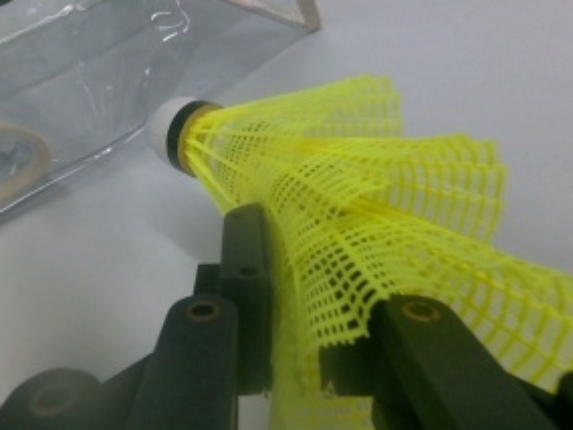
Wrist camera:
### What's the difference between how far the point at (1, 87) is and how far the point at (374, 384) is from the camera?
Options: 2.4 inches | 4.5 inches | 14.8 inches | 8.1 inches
8.1 inches

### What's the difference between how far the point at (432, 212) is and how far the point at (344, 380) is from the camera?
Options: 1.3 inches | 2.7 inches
2.7 inches

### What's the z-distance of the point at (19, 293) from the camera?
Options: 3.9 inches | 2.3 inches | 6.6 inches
6.6 inches

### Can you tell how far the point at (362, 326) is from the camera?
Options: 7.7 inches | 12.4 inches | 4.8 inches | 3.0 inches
3.0 inches

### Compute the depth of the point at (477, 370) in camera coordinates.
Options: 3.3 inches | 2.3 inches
2.3 inches

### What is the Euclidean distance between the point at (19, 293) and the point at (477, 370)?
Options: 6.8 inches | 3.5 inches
6.8 inches

